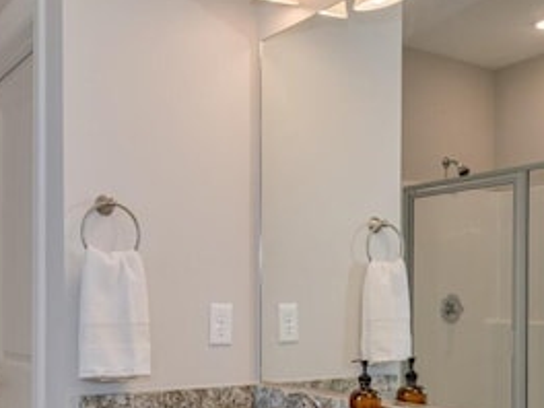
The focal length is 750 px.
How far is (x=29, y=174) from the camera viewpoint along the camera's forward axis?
2407 millimetres

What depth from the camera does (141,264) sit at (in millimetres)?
1897

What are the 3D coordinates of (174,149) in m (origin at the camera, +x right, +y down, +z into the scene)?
(-0.27, -0.14, 2.07)

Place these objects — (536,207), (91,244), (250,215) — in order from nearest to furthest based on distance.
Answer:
(536,207) < (91,244) < (250,215)

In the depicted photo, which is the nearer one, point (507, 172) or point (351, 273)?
point (507, 172)

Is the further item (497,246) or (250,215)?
(250,215)

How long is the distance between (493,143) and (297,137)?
68 cm

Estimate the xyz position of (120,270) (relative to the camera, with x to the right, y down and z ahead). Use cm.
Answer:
(-37, 17, 184)

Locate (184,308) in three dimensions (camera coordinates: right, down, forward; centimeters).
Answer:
(-24, 29, 204)

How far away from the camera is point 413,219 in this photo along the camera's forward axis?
1.79 m

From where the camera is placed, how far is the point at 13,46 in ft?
7.65

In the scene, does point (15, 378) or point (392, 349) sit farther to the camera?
point (15, 378)

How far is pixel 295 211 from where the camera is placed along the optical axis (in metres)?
2.13

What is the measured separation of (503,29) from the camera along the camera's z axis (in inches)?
64.1

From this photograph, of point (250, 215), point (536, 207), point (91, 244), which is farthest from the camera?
point (250, 215)

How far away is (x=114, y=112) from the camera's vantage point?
196 cm

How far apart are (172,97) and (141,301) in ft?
1.89

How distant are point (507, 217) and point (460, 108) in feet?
0.88

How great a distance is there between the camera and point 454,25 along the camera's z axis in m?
1.73

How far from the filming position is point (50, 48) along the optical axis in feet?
6.44

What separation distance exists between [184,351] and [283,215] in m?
0.48

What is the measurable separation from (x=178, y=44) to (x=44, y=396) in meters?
1.01

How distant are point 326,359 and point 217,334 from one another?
12.7 inches
